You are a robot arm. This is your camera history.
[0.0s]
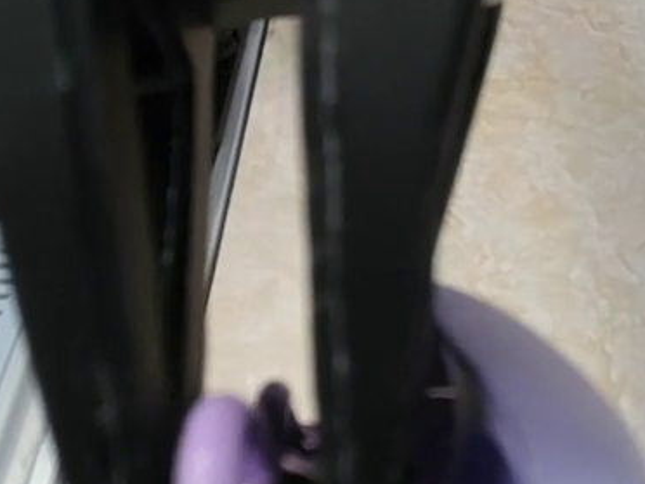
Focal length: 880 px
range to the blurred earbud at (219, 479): 8.3 centimetres
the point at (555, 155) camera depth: 48.7 centimetres
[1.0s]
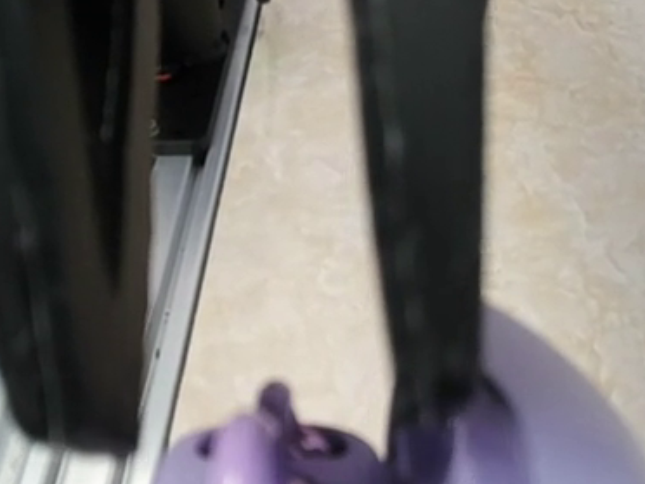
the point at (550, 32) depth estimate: 57.5 centimetres
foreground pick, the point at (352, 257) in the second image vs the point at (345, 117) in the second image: the point at (352, 257) in the second image
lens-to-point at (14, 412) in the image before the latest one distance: 38.8 centimetres
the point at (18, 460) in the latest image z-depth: 37.0 centimetres
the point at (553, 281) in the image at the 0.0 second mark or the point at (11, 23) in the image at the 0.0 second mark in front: the point at (11, 23) in the image at the 0.0 second mark
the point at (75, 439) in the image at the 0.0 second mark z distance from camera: 6.5 centimetres
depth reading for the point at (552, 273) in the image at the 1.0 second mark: 42.8 centimetres
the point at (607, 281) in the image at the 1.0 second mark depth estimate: 42.2 centimetres
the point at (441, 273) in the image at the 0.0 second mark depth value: 43.3 centimetres
